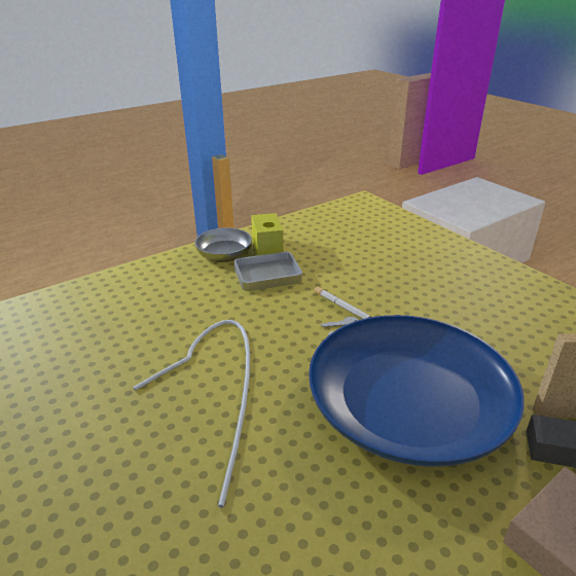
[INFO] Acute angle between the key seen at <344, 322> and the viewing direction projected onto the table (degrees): 82
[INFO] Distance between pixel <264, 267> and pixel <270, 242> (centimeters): 4.5
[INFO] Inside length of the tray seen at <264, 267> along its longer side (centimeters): 8.6
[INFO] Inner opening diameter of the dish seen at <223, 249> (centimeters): 8.8
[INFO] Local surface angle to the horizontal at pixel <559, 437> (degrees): 0
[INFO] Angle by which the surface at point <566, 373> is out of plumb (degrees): 0
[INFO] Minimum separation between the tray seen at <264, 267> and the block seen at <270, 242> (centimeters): 1.0
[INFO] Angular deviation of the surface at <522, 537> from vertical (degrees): 1
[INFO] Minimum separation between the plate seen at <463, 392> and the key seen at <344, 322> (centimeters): 3.0
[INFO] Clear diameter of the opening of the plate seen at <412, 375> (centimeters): 22.0
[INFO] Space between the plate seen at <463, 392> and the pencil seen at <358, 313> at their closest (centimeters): 2.4
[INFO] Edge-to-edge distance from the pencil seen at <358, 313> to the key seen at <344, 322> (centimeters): 0.5
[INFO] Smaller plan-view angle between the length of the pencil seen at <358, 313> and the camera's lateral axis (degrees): 47
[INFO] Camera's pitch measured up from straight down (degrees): 57
